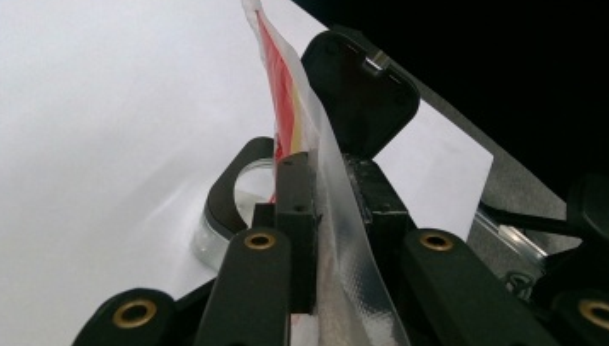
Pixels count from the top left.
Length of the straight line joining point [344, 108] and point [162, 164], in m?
0.162 meters.

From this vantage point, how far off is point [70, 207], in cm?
25.6 centimeters.

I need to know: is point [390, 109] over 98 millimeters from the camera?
Yep.

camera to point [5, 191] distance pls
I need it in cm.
24.3 centimeters.

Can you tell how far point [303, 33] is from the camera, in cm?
44.0 centimeters.

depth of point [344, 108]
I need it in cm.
22.2 centimeters.

